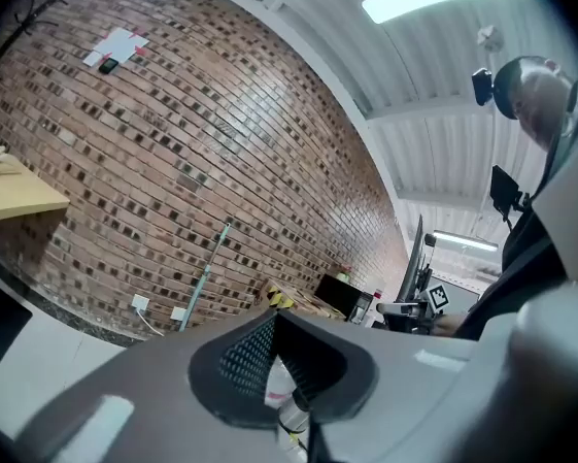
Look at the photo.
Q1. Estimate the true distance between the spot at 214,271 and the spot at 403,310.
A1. 0.903 m

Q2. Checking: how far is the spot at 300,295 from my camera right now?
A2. 1.090 m

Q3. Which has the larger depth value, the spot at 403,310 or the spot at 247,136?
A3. the spot at 247,136

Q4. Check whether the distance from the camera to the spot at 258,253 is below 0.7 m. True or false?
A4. false

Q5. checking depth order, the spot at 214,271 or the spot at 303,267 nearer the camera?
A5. the spot at 214,271

